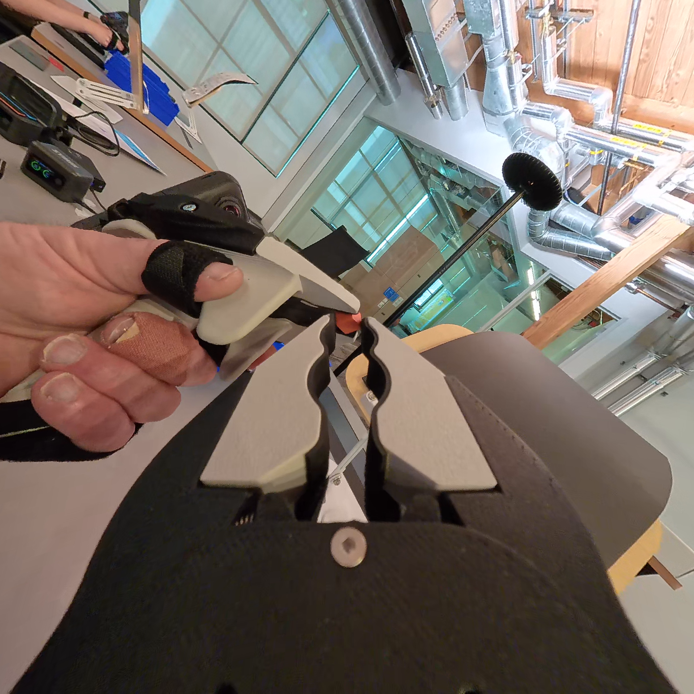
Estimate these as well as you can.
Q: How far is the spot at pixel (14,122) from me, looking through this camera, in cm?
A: Its depth is about 51.3 cm.
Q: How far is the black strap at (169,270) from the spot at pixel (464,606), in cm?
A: Looks like 13.9 cm.
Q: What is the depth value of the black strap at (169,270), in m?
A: It's about 0.121 m away.
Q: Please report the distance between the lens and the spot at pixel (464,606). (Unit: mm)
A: It's about 43 mm away.
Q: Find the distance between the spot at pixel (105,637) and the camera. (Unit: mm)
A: Somewhere near 40 mm.
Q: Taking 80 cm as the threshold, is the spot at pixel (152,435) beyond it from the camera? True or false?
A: false
